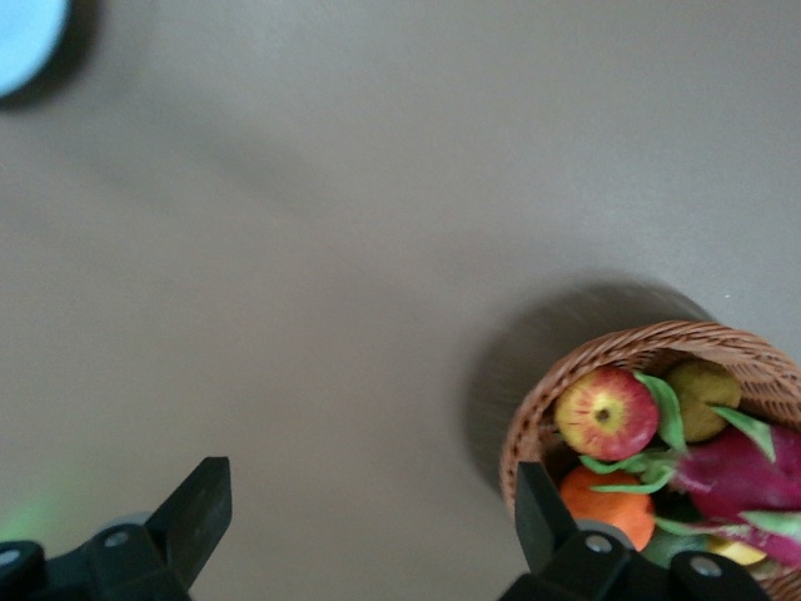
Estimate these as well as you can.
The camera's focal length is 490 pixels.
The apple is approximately 69 millimeters in width.
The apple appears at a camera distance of 352 millimeters.
